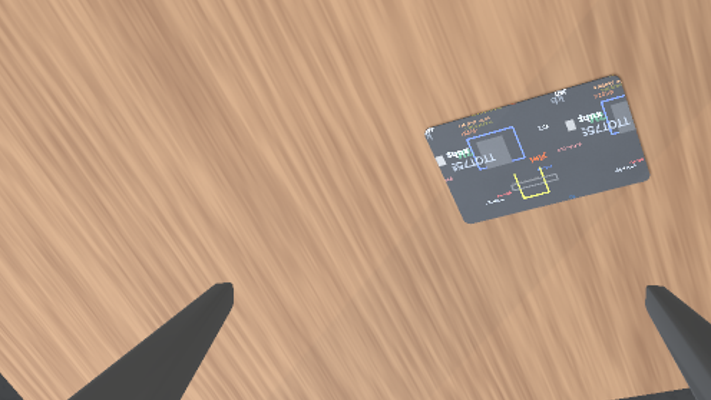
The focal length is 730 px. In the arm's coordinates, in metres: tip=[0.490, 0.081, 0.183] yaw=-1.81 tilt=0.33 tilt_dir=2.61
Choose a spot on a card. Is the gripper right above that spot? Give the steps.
Card: at (539, 151)
Where the gripper would land: (477, 25)
Offset right in the picture ≈ 0.028 m
Offset up in the picture ≈ -0.057 m
Picture right, in the arm's axes = (cos(yaw), sin(yaw)) = (cos(-1.81), sin(-1.81)) = (-0.237, -0.972)
Picture up, in the arm's axes = (-sin(yaw), cos(yaw)) = (0.972, -0.237)
Move = offset right × picture right + offset up × picture up = 0.028 × (-0.237, -0.972) + (-0.057) × (0.972, -0.237) = (-0.062, -0.014) m
New position = tip + move = (0.490, 0.081) + (-0.062, -0.014) = (0.428, 0.067) m
Distance to move = √((-0.062)² + (-0.014)²) = 0.064 m
Lined up (within 0.02 m)? 0.064 ≥ 0.02, so no
